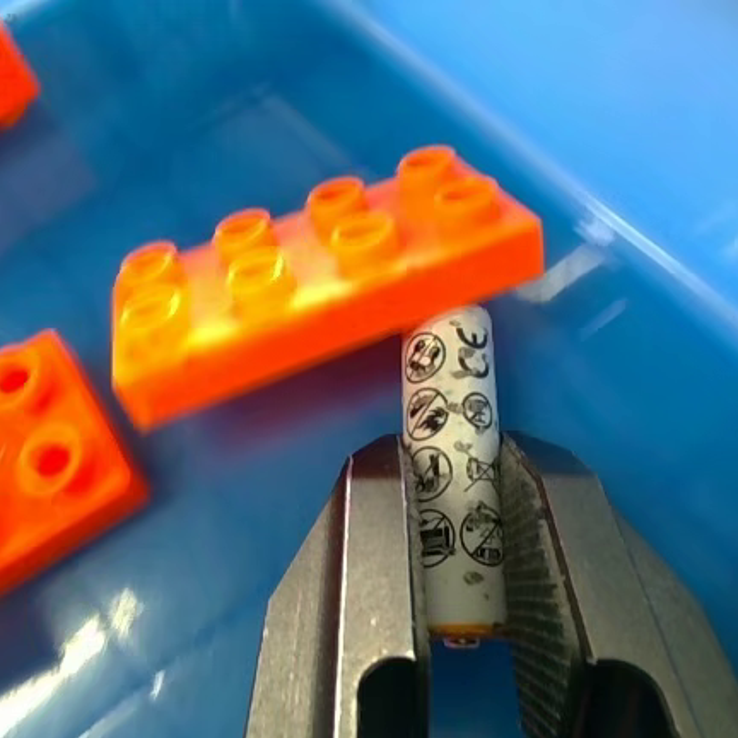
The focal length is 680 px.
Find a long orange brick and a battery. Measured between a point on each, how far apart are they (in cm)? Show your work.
Long orange brick: pixel (320, 306), depth ~ 9.8 cm
Battery: pixel (453, 458), depth ~ 8.9 cm
Offset in the image plane ~ 2.8 cm
Depth offset = 9.8 - 8.9 = 0.9 cm
Distance = sqrt(offset in the image plane**2 + depth offset**2) = sqrt(2.8**2 + 0.9**2) = 2.9 cm
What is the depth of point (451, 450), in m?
0.089
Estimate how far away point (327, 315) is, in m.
0.099
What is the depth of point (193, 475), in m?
0.109
